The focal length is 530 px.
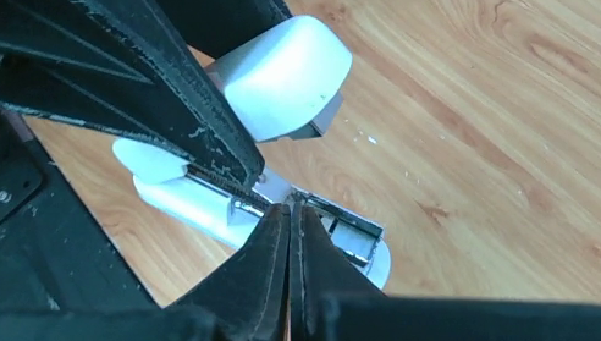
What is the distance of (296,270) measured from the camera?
0.097m

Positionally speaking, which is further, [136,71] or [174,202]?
[174,202]

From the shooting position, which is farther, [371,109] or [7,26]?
[371,109]

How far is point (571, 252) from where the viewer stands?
36.8 cm

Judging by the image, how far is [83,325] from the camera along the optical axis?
0.110 feet

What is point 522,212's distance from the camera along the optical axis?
1.252ft

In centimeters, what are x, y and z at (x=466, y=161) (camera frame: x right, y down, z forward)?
(12.5, -0.7, 40.0)

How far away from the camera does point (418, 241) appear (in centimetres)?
38.9

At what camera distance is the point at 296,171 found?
1.387 feet

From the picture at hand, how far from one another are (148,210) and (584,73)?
1.190 feet

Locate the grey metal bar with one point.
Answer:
(341, 230)

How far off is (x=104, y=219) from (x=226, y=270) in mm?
379

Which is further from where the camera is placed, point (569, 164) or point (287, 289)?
point (569, 164)

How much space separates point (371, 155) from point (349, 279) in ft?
1.080

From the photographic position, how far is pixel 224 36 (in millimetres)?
147

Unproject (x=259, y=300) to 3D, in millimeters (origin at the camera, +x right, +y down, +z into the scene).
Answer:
(-6, 20, 81)

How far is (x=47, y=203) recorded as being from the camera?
0.453m

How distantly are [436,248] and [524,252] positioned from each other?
60mm
